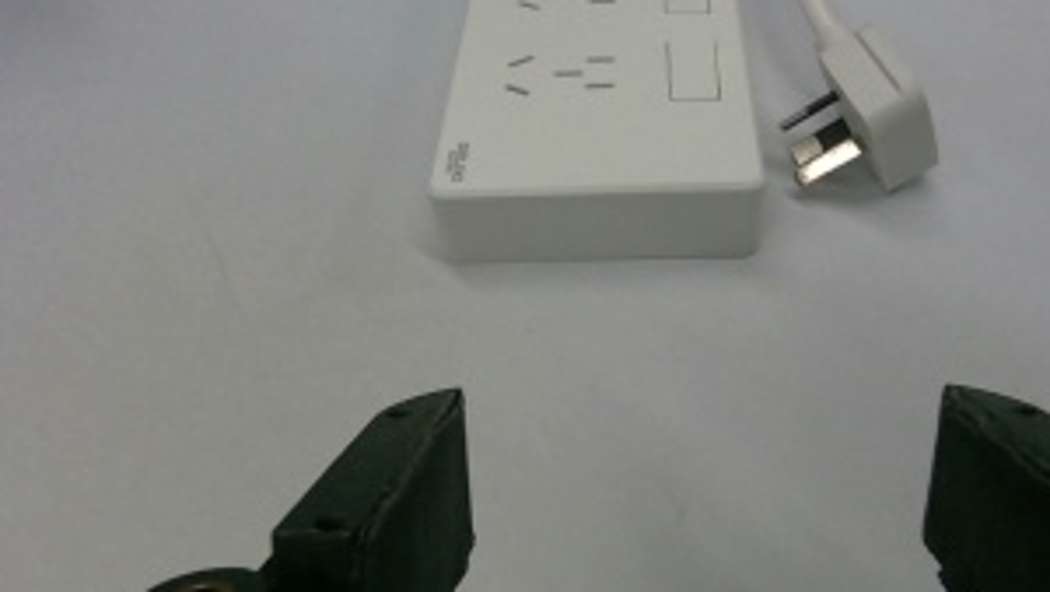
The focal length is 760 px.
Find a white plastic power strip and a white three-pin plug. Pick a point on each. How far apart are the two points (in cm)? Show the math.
White plastic power strip: pixel (600, 110), depth ≈ 20.8 cm
White three-pin plug: pixel (859, 110), depth ≈ 19.7 cm
Difference across the image ≈ 6.8 cm
Depth difference = 20.8 - 19.7 = 1.1 cm
Total distance = sqrt(difference across the image^2 + depth difference^2) = sqrt(6.8^2 + 1.1^2) = 6.9 cm
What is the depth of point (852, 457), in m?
0.174
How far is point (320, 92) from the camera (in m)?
0.258
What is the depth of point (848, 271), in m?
0.206
